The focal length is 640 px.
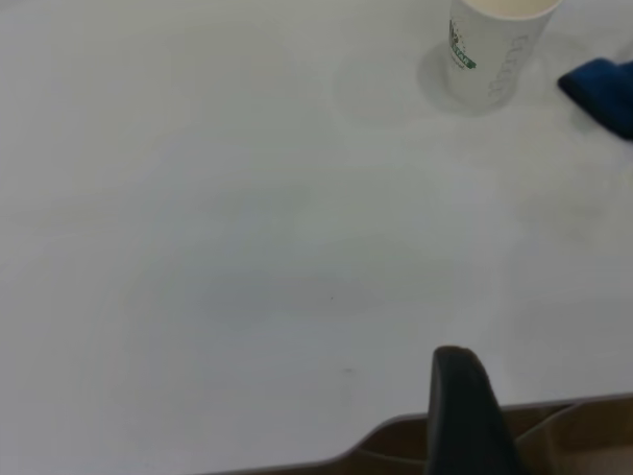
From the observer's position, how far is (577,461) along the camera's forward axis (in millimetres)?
1161

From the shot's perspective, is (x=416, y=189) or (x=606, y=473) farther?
(x=606, y=473)

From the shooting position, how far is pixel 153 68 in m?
0.620

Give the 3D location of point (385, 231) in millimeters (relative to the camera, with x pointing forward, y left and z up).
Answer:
(534, -58, 5)

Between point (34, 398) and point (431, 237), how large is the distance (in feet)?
1.083

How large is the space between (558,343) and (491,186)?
0.145 m

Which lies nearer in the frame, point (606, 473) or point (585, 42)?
point (585, 42)

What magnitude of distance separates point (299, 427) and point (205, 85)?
0.331 metres

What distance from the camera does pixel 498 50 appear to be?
513 millimetres

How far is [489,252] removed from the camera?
0.523 meters

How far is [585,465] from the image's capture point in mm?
1159

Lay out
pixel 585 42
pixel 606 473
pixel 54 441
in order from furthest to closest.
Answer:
pixel 606 473 > pixel 585 42 > pixel 54 441

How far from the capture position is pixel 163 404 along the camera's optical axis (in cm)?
47.3

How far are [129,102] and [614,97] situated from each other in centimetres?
44.3

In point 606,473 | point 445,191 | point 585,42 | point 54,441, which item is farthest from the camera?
point 606,473

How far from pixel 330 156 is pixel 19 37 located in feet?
1.103

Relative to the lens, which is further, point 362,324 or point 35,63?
point 35,63

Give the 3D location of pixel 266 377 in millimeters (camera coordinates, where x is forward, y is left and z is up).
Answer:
(480, 38, -105)

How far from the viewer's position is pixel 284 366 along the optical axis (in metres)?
0.483

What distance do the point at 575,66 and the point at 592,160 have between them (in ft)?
0.347

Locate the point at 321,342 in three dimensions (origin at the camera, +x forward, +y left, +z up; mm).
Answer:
(491, -4, -81)

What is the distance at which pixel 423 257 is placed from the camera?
0.523 meters

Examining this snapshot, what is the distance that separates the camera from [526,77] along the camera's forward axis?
0.605 metres
